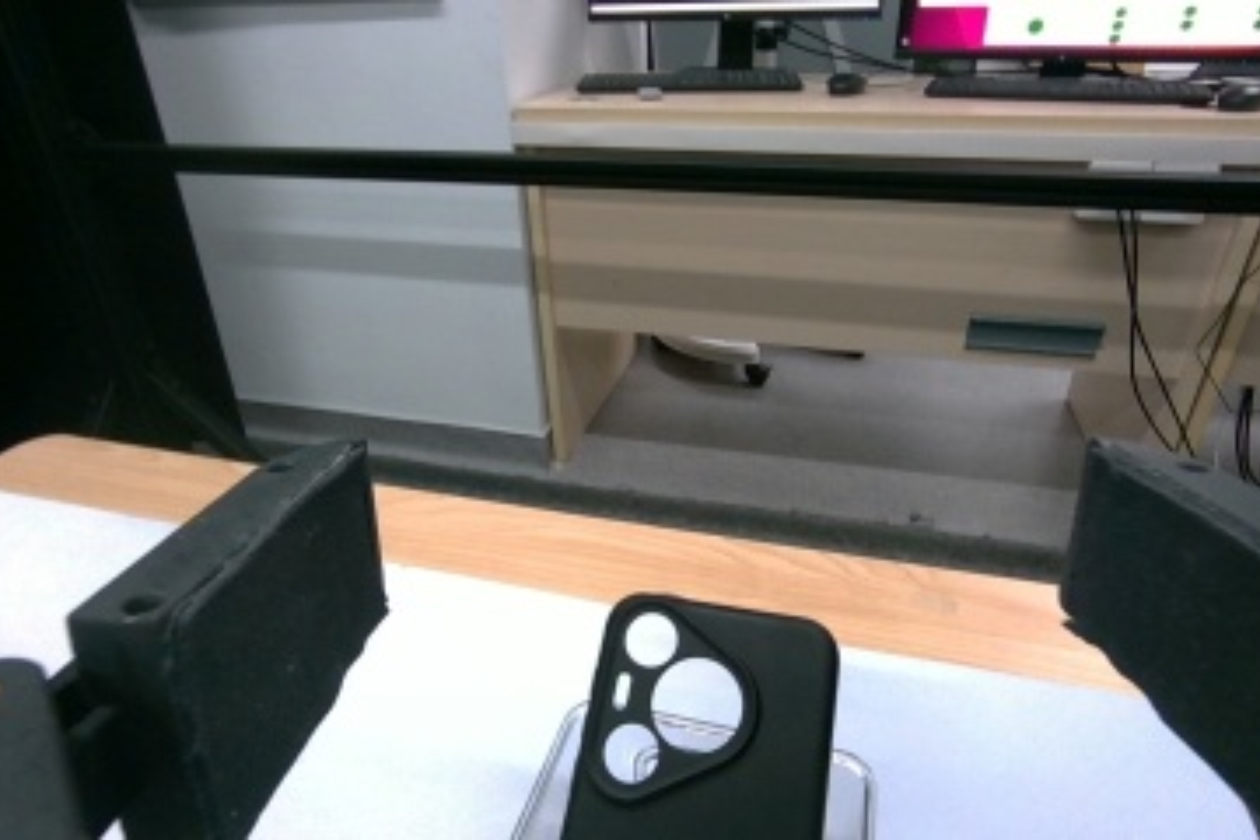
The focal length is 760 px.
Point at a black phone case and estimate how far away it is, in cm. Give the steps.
Position in the image: (743, 789)
Opposite edges: (588, 714), (832, 737)
Apparent size = √((832 − 588)² + (737 − 714)²) = 245 px
Real size ≈ 7.6 cm
Distance from the camera = focal length × real size / apparent size = 760 × 7.6 / 245 = 23.6 cm
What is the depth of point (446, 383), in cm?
164.4
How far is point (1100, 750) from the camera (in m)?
0.318
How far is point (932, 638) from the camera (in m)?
0.401
